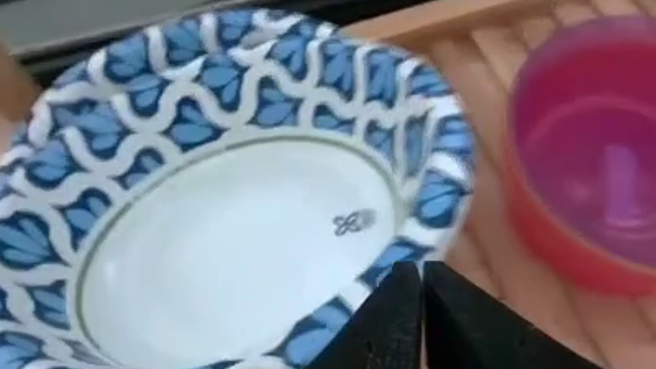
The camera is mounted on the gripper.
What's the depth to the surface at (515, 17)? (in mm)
305
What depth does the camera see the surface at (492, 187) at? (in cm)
25.6
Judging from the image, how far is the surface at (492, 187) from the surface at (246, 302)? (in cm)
12.8
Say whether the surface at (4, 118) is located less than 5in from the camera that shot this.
No.
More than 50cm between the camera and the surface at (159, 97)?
No.
